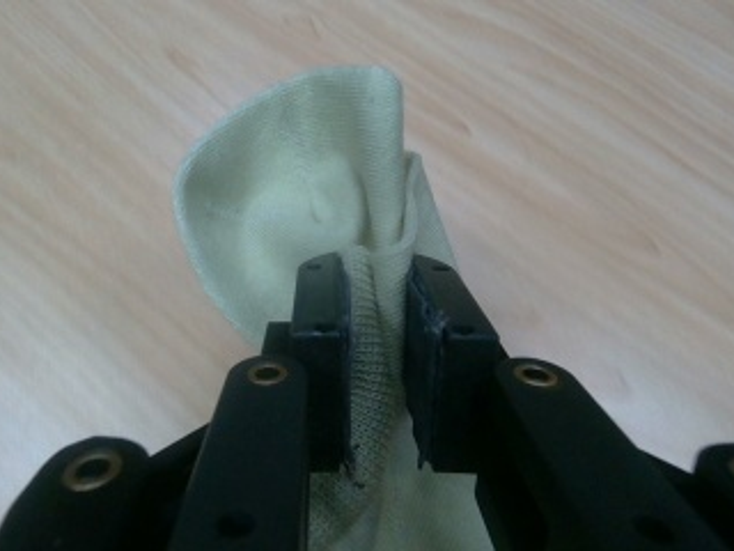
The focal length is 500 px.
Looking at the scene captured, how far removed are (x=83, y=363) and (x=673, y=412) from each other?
0.23 meters

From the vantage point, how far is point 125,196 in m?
0.21

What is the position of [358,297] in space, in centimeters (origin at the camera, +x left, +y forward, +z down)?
(0.2, 9.3, 0.4)

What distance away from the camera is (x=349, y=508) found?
0.290ft

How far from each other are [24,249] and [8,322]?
0.105 ft

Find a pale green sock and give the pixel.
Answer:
(297, 207)

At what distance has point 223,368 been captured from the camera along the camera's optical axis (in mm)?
191

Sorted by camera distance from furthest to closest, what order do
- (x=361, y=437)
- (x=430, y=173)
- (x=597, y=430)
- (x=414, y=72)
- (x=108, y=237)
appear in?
1. (x=414, y=72)
2. (x=430, y=173)
3. (x=108, y=237)
4. (x=361, y=437)
5. (x=597, y=430)

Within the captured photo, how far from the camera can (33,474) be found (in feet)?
0.56

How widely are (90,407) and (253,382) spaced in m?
0.14

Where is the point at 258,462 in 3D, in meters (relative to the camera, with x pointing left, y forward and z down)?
(0.012, 0.056, 0.021)

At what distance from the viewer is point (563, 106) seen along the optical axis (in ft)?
0.83

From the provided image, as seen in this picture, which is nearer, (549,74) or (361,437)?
(361,437)

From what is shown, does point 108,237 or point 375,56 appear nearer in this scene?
point 108,237

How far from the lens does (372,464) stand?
0.293 ft

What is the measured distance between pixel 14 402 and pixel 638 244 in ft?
0.87

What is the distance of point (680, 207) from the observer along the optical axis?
24.0 centimetres

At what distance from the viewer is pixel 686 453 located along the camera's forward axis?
200 millimetres
